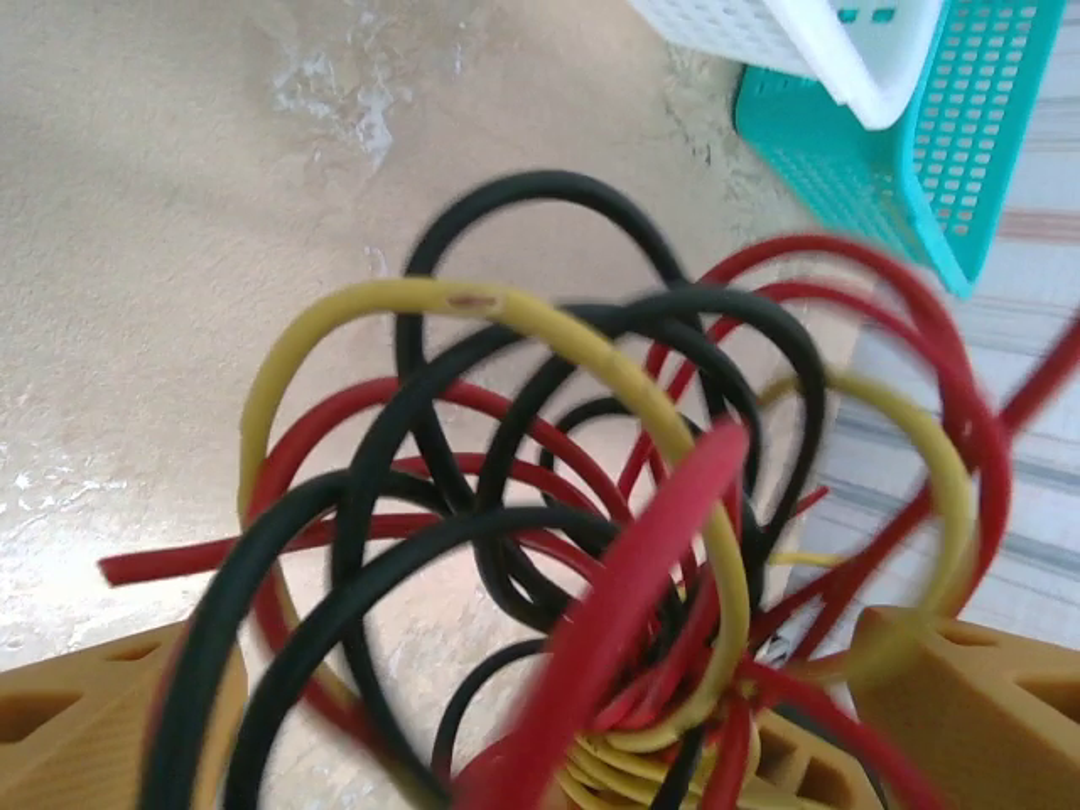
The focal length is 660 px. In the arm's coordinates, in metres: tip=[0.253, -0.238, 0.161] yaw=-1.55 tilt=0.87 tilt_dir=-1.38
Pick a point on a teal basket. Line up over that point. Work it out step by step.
Teal basket: at (917, 186)
Going straight down, the gripper lands at: (147, 415)
Offset right in the picture: about 0.306 m
Offset up in the picture: about 0.061 m
Picture right, in the arm's axes = (cos(yaw), sin(yaw)) = (cos(-1.55), sin(-1.55)) = (0.021, -1.000)
Picture up, in the arm's axes = (-sin(yaw), cos(yaw)) = (1.000, 0.021)
Move = offset right * picture right + offset up * picture up = 0.306 * (0.021, -1.000) + 0.061 * (1.000, 0.021) = (0.067, -0.305) m
Target = tip + move = (0.253, -0.238) + (0.067, -0.305) = (0.320, -0.543) m
Length of the move = sqrt(0.067^2 + (-0.305)^2) = 0.312 m
Lined up to begin with (within 0.02 m)? 0.312 >= 0.02, so no
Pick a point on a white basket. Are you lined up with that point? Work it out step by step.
White basket: at (837, 32)
Going straight down, the gripper lands at: (147, 415)
Offset right in the picture: about 0.178 m
Offset up in the picture: about 0.107 m
Picture right, in the arm's axes = (cos(yaw), sin(yaw)) = (cos(-1.55), sin(-1.55)) = (0.021, -1.000)
Picture up, in the arm's axes = (-sin(yaw), cos(yaw)) = (1.000, 0.021)
Move = offset right * picture right + offset up * picture up = 0.178 * (0.021, -1.000) + 0.107 * (1.000, 0.021) = (0.111, -0.176) m
Target = tip + move = (0.253, -0.238) + (0.111, -0.176) = (0.364, -0.414) m
Length of the move = sqrt(0.111^2 + (-0.176)^2) = 0.208 m
Lined up (within 0.02 m)? 0.208 >= 0.02, so no
